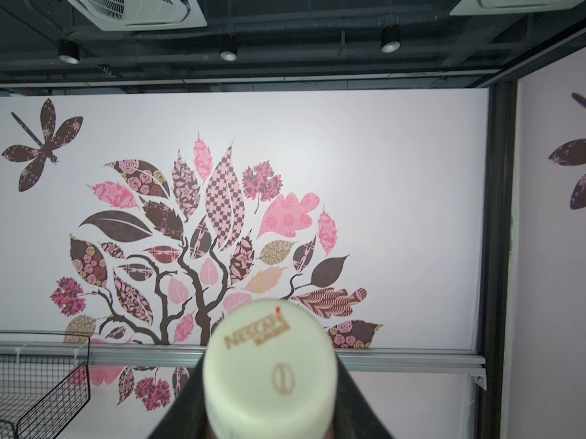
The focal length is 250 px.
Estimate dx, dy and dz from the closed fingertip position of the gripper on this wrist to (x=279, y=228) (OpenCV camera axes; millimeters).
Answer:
(-22, -31, 432)

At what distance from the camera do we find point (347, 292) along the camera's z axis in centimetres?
54.8

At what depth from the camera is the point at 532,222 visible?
475mm

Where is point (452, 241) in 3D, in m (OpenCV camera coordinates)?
(0.324, 0.040, 0.541)

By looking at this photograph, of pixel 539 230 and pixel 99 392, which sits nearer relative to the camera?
pixel 539 230

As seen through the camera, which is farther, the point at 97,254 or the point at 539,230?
the point at 97,254

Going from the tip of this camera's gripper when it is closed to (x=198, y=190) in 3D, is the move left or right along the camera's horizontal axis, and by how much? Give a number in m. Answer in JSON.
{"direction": "left", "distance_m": 0.198}

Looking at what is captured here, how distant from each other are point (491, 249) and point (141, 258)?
2.371ft

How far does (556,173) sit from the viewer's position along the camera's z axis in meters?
0.436

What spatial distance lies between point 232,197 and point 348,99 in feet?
0.999

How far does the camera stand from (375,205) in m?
0.529

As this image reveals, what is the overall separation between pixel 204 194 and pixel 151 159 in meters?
0.135

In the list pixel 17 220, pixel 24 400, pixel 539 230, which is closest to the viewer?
pixel 539 230

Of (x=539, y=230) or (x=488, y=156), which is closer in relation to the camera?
(x=539, y=230)

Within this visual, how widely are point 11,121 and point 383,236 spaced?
0.841 m

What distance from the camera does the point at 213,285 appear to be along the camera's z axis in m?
0.538

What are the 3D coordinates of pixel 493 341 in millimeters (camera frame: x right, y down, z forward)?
(393, 225, 538)

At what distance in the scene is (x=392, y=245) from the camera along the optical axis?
1.768 ft

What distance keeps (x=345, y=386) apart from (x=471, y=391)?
69.4cm

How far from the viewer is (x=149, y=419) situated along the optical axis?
571 mm

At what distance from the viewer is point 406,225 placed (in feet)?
1.754

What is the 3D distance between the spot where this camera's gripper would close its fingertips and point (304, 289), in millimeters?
460

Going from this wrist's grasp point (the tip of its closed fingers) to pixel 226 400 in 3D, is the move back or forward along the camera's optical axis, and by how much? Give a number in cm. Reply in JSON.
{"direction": "back", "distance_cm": 3.7}

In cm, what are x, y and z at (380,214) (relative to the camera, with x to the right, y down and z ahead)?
(17.8, -1.2, 53.1)

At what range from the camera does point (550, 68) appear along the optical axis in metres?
0.432

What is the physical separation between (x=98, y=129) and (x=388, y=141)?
615 mm

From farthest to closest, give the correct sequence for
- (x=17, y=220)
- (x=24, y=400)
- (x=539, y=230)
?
(x=24, y=400) > (x=17, y=220) > (x=539, y=230)
